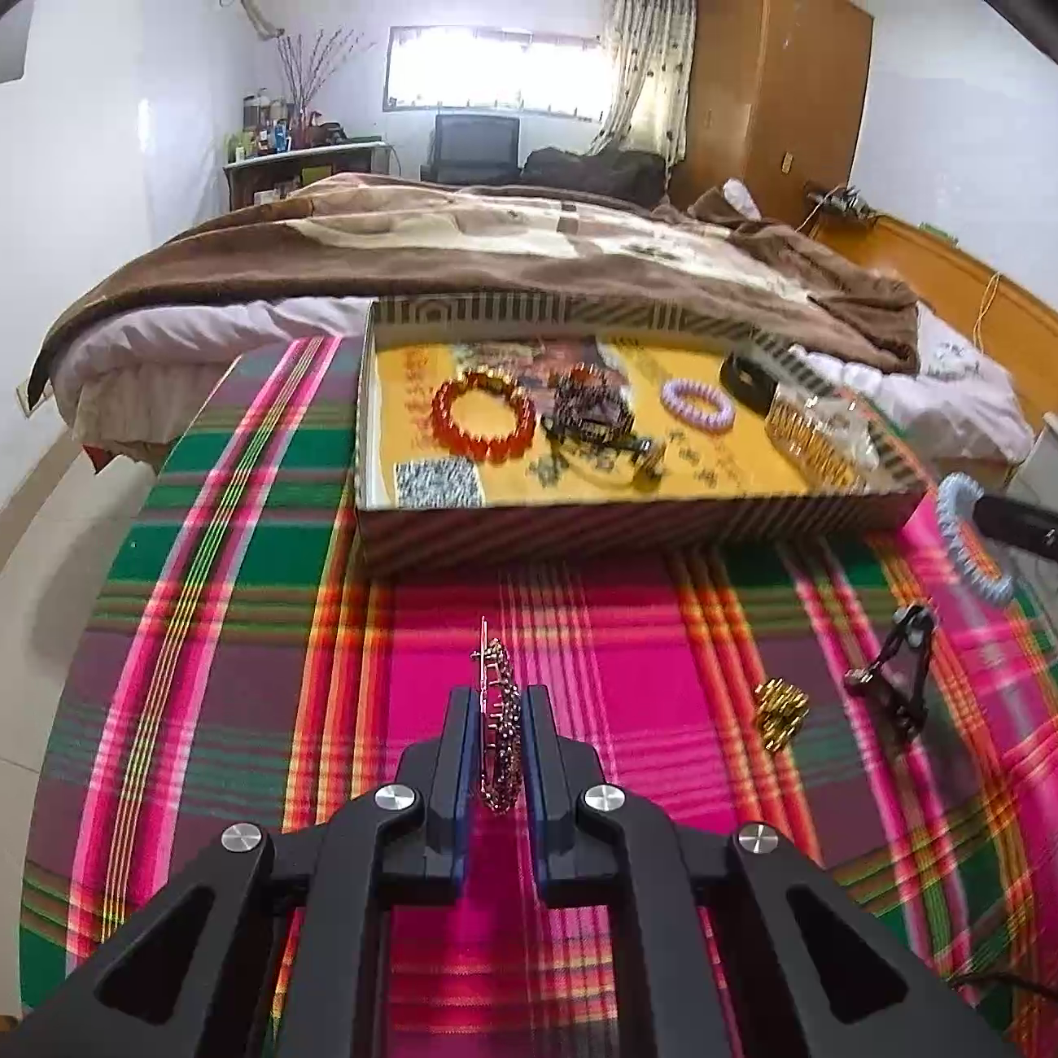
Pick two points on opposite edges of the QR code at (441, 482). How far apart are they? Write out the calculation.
True span ≈ 3.9 cm
Edges: (395, 485), (479, 481)
Span in the image = sqrt((479 - 395)^2 + (485 - 481)^2) = 84 px
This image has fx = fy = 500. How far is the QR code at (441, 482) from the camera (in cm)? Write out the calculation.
Distance from the camera = focal length * true span / span in the image = 500 * 3.9 / 84 = 23.2 cm
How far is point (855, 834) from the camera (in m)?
0.128
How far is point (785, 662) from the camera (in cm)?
17.8
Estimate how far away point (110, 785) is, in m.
0.119
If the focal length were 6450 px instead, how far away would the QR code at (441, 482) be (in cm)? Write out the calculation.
Distance from the camera = focal length * true span / span in the image = 6450 * 3.9 / 84 = 299.5 cm
